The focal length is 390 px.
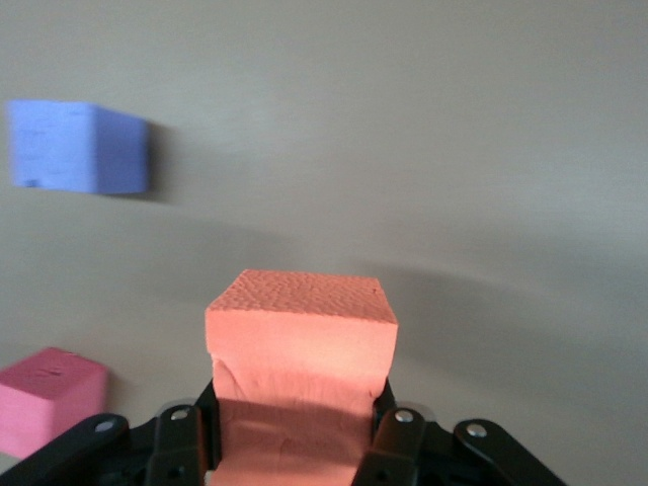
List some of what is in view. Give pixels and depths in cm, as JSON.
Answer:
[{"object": "orange block", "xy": [301, 344], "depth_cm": 12.6}, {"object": "red-pink block", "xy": [47, 400], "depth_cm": 29.9}]

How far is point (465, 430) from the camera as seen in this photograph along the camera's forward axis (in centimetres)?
10.6

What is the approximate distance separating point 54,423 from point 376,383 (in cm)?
31.1

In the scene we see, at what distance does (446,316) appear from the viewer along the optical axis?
30.2 centimetres

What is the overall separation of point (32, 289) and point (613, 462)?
50.6 cm

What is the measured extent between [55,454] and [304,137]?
9.69 inches

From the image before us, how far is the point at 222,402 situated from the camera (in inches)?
5.00

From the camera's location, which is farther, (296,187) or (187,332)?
(187,332)

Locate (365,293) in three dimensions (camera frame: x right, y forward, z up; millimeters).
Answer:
(15, 160, -19)

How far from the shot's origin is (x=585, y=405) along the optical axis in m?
0.298

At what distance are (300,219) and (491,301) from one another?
0.159m

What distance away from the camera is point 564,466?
308 millimetres

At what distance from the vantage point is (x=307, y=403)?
5.10 inches

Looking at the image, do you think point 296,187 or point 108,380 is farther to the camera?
point 108,380

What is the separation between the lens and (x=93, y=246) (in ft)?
1.103

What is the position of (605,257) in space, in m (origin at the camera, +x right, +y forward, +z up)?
(0.200, 0.279, -0.007)

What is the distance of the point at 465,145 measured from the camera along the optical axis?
11.05 inches

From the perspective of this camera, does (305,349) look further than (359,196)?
No
